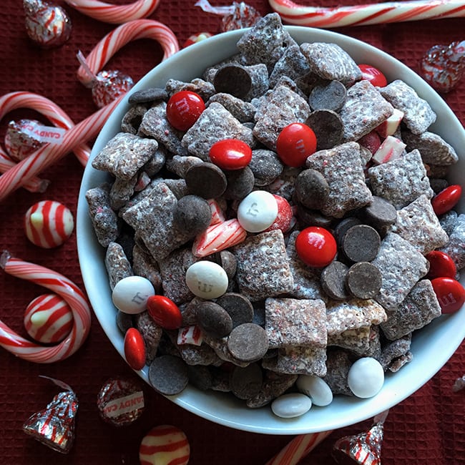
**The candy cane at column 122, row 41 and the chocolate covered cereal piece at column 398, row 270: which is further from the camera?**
The candy cane.

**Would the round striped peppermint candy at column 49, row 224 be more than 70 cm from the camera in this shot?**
No.

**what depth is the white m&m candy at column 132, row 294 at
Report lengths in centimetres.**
Around 26.6 cm.

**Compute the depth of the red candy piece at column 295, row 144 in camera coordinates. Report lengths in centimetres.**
Around 26.3 cm.

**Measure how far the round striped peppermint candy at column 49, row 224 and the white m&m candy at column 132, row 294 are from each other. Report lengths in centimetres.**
Around 7.7 cm.

